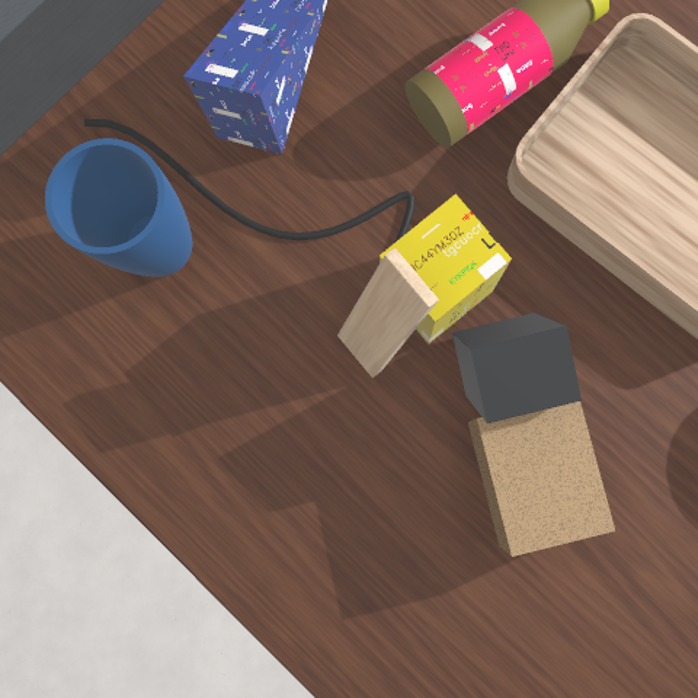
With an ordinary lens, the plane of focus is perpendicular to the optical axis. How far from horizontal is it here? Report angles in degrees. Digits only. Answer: 8
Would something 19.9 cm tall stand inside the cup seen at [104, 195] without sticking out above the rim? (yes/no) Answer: no
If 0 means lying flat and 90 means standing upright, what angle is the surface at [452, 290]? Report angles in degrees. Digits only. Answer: 0
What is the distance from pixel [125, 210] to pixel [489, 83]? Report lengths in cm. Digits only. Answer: 27.0
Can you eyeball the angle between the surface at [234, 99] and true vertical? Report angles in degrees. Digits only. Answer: 0
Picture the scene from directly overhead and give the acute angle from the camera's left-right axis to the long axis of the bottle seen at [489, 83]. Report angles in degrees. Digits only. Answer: 36
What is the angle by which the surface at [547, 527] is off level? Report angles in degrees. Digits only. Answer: 0
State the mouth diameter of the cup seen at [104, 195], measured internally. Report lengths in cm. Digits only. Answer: 6.4
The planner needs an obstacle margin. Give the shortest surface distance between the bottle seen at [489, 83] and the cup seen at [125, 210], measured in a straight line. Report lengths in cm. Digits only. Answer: 18.0
